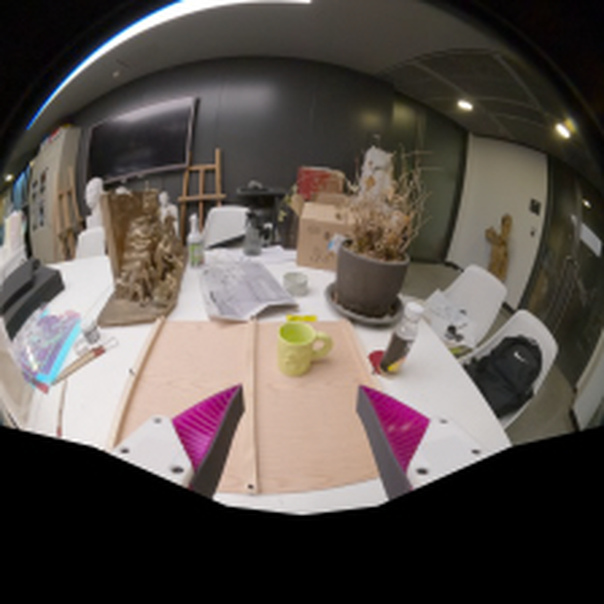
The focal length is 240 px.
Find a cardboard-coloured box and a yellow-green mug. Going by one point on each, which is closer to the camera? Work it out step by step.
Cardboard-coloured box: pixel (319, 222), depth ≈ 91.6 cm
Yellow-green mug: pixel (297, 354), depth ≈ 46.5 cm
Depths: 46.5 < 91.6
Closer to the camera: yellow-green mug
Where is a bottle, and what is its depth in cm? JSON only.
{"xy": [405, 333], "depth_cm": 45.3}
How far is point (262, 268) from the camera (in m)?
0.930
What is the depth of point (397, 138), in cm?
243.1
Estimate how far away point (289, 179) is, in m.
2.354
